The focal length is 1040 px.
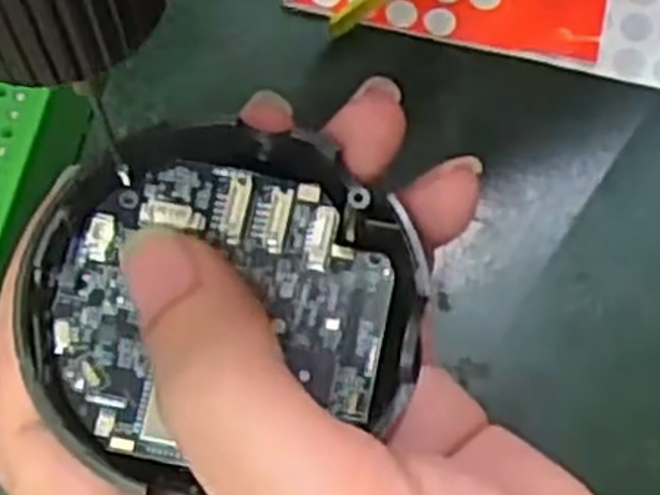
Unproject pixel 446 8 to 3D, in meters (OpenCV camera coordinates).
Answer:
(0.030, -0.061, 0.269)

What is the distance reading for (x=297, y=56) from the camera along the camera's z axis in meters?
0.263

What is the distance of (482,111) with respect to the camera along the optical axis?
262 millimetres

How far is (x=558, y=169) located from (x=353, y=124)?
77 mm

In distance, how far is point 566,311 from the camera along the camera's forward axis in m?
0.242

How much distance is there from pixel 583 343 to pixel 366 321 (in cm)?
7.1

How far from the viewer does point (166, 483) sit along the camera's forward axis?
0.582 feet

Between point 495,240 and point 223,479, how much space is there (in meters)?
0.110

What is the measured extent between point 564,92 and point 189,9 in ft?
0.319

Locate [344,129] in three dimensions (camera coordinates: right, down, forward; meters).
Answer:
(0.003, -0.022, 0.198)

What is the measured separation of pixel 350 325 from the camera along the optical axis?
0.631 ft

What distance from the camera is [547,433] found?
23.4 cm

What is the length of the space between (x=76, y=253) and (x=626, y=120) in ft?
0.465

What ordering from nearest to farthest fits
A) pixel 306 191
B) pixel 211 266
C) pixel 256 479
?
1. pixel 256 479
2. pixel 211 266
3. pixel 306 191

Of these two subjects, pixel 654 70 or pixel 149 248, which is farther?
pixel 654 70

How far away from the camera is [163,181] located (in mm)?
199

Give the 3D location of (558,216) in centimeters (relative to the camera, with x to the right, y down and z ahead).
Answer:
(5.4, -0.7, 24.9)

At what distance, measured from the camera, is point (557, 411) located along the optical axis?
0.236 metres

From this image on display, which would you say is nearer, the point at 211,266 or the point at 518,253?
the point at 211,266

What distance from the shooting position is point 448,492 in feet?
0.520

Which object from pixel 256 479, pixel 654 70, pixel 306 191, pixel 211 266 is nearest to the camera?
pixel 256 479

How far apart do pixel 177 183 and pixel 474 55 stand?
0.100 meters

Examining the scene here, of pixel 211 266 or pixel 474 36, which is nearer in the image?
pixel 211 266
